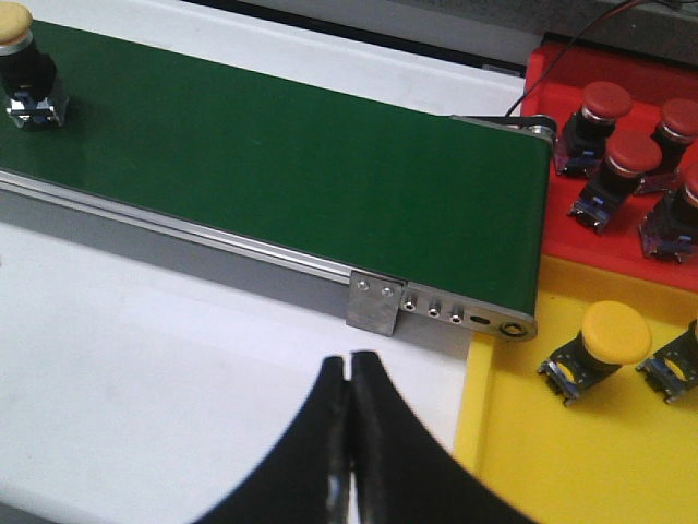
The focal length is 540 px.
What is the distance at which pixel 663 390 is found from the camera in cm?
35.6

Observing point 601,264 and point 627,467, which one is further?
point 601,264

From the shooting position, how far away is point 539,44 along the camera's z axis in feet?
1.70

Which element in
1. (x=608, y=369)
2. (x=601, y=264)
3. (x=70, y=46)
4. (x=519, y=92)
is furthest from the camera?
(x=519, y=92)

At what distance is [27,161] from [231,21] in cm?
29.6

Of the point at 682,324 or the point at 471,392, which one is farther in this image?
the point at 682,324

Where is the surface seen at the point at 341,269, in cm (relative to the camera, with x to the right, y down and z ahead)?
(-0.2, 1.2, 32.7)

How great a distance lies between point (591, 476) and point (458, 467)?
306 millimetres

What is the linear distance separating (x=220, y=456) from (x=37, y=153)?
9.16 inches

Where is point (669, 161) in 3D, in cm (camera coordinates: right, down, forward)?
(25.5, -6.9, 42.7)

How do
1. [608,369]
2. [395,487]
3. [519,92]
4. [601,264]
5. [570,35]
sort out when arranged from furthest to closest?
[519,92]
[570,35]
[601,264]
[608,369]
[395,487]

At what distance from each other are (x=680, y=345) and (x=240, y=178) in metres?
0.30

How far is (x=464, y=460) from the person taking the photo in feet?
1.00

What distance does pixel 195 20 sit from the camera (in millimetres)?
572

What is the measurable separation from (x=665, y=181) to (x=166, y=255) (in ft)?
1.33

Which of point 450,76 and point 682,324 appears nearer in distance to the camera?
point 682,324

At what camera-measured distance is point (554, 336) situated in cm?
38.0

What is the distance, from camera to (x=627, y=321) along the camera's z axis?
301mm

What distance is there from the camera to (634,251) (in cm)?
42.4

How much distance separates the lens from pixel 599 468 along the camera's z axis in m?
0.33

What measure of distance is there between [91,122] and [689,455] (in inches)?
17.75

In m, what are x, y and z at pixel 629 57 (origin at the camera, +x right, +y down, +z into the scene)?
(0.262, -0.177, 0.500)

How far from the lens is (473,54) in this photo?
55.1cm
